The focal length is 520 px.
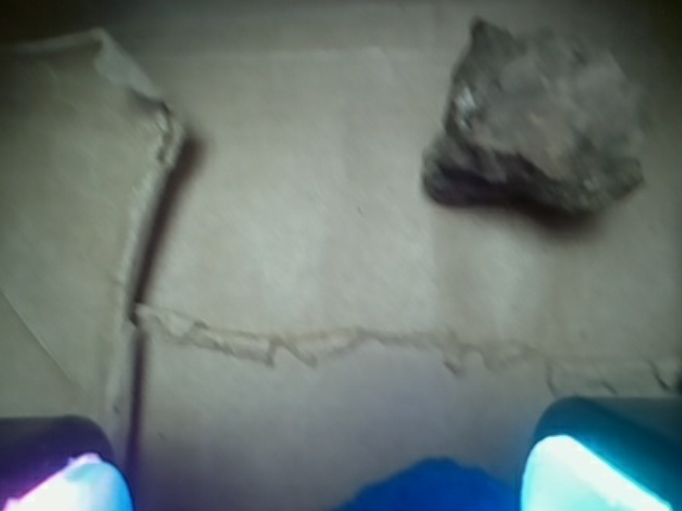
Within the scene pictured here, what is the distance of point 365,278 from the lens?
101 mm

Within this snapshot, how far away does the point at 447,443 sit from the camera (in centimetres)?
9.6

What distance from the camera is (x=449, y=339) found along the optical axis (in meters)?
0.099

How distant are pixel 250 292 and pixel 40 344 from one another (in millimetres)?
45

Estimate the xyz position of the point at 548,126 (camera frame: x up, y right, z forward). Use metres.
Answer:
(0.019, 0.031, 0.079)

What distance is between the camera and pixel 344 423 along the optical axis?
0.318 ft

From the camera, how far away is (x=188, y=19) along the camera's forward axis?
11.0 cm

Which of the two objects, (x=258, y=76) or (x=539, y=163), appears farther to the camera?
(x=258, y=76)

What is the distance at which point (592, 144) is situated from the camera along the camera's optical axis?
0.260 ft

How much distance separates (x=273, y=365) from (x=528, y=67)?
67 mm

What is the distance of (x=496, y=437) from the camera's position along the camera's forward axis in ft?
0.315

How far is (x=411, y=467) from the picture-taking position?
0.310 feet

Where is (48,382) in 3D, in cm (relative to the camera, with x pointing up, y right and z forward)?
(-2.5, -5.9, 9.9)

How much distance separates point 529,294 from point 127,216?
3.18 inches

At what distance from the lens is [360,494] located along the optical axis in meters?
0.094

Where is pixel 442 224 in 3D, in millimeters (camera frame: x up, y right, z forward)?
(6, 20, 103)

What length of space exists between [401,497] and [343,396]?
0.069 feet

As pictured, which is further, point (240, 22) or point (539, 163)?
point (240, 22)

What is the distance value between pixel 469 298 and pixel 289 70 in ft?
0.193

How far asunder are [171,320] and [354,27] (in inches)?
2.80
